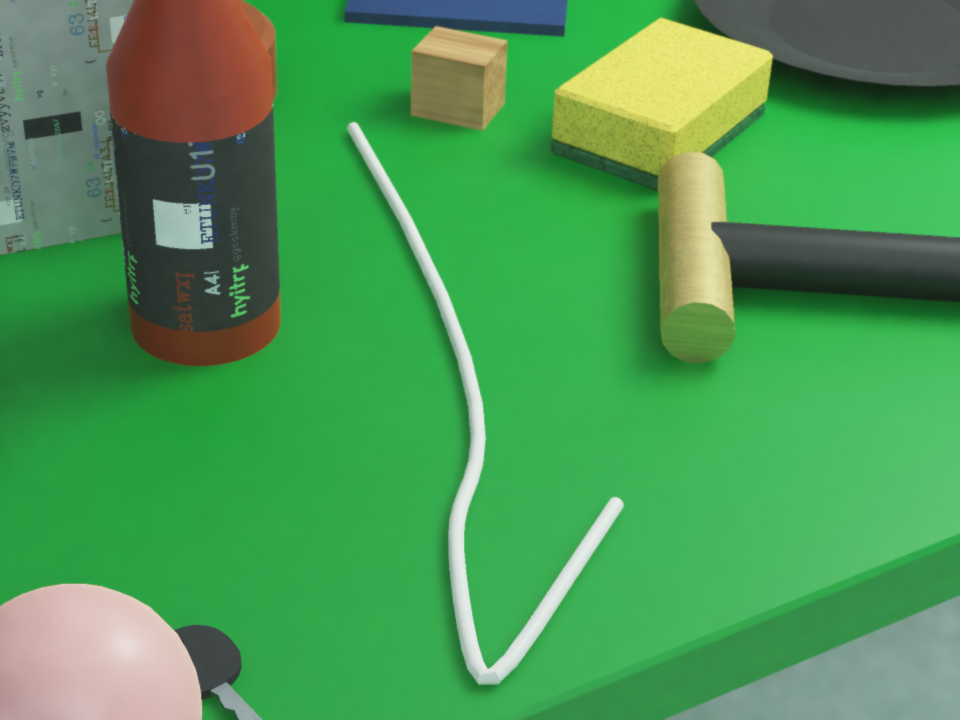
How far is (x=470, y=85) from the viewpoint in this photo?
2.591 ft

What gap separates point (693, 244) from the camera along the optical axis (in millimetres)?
679

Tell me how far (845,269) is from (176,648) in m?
0.33

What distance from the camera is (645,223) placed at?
0.74 meters

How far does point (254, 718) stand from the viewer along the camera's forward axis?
511mm

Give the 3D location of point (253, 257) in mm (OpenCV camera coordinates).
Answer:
(-79, -36, 635)

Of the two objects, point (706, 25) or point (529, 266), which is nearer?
point (529, 266)

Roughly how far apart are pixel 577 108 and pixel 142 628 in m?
0.38

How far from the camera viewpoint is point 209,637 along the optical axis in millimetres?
536

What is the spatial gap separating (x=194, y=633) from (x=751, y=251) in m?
0.27

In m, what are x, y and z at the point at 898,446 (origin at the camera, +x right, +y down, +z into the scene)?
(0.144, 0.030, 0.626)

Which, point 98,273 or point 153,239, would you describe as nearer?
point 153,239

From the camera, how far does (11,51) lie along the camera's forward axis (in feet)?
2.16

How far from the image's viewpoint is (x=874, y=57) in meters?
0.86

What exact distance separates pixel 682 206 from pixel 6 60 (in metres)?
0.26

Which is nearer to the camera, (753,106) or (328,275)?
(328,275)

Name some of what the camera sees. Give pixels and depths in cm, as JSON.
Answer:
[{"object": "block", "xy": [458, 78], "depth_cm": 79.0}]

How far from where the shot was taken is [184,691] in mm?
459
